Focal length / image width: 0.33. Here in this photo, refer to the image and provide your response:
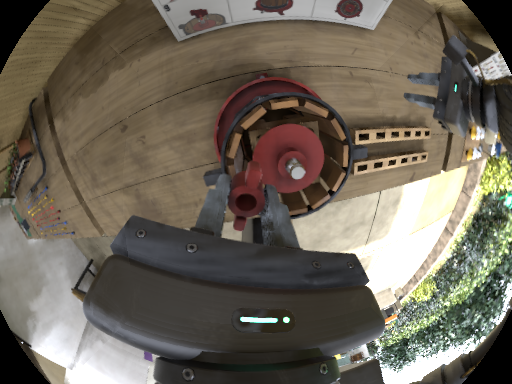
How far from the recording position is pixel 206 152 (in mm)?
340

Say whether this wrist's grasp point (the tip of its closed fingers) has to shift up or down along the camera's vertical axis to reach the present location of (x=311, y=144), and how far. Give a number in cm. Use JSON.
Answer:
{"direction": "up", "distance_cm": 5.1}

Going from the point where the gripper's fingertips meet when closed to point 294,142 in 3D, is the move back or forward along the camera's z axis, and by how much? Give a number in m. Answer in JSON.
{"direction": "forward", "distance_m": 0.024}

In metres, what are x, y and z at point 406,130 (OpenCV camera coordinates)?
(0.380, -0.155, 0.289)

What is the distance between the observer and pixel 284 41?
0.229m

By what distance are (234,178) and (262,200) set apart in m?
0.032

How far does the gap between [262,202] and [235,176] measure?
0.034 m

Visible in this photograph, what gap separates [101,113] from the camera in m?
0.264

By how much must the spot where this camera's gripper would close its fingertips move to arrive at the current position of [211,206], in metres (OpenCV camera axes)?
(-0.018, 0.011, -0.053)

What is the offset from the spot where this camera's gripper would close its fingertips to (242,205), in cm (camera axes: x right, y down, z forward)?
(-0.2, 1.4, -1.0)

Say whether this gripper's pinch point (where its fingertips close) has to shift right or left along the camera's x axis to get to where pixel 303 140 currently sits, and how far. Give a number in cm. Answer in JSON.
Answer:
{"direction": "right", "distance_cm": 6.1}

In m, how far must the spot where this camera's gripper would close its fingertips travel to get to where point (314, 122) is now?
0.109

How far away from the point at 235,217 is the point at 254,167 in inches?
1.81

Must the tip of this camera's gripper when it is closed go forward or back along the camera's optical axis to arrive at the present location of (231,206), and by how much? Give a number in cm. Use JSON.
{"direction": "back", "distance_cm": 1.9}

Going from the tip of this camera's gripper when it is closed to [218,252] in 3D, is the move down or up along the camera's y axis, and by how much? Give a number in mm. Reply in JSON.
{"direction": "down", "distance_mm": 24}

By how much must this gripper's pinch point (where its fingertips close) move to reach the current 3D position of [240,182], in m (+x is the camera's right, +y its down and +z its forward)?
(-0.003, -0.005, -0.022)

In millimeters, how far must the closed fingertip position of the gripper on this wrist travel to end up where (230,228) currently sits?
1383

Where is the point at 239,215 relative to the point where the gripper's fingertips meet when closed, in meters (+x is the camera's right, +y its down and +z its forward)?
(-0.005, 0.022, -0.014)

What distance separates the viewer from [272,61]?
0.825ft

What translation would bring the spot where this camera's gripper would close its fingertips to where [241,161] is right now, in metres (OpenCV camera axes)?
(-0.012, -0.042, 0.091)
